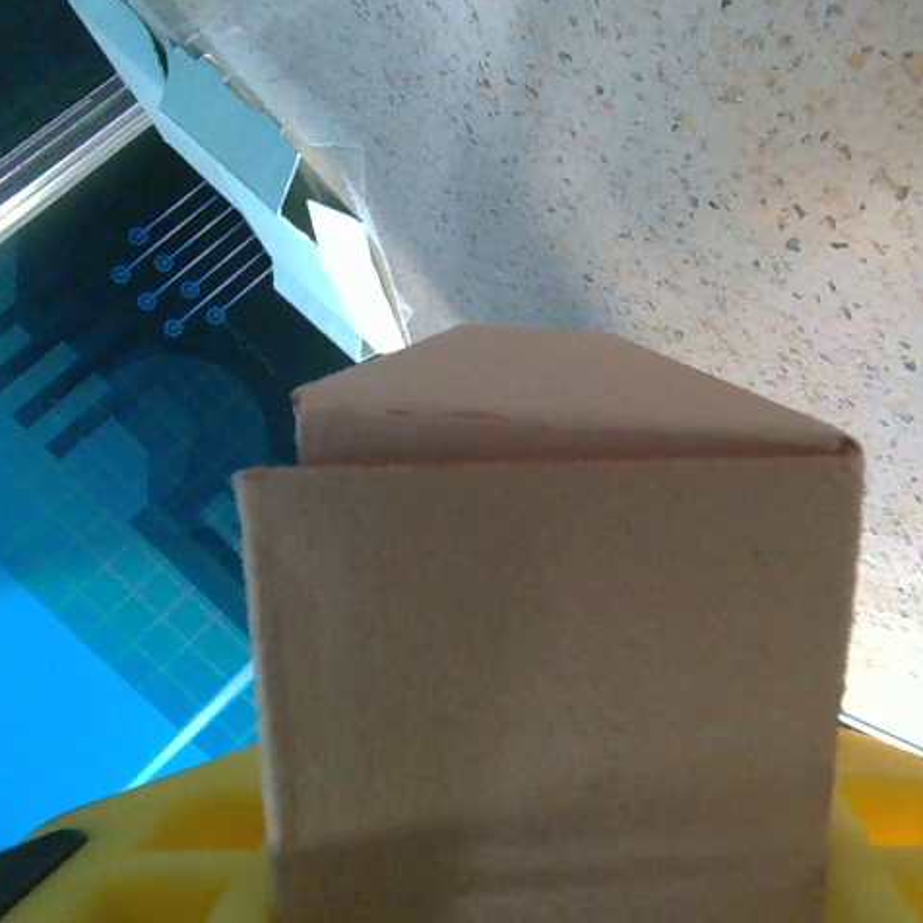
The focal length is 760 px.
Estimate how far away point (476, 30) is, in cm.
18.5
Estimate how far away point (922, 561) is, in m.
0.214
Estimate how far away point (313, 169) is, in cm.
40.6
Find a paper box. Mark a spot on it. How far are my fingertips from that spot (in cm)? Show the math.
Where the fingertips would meet: at (555, 747), depth ≈ 9.3 cm
Paper box: at (551, 563), depth ≈ 5.2 cm
Ahead = object depth - fingertip depth = 5.2 - 9.3 = -4.1 cm
Right of the fingertips ≈ -0.1 cm
Down from the fingertips ≈ -2.8 cm
Straight-line distance = √(ahead² + right² + down²) = √((-4.1)² + (-0.1)² + (-2.8)²) = 5.0 cm
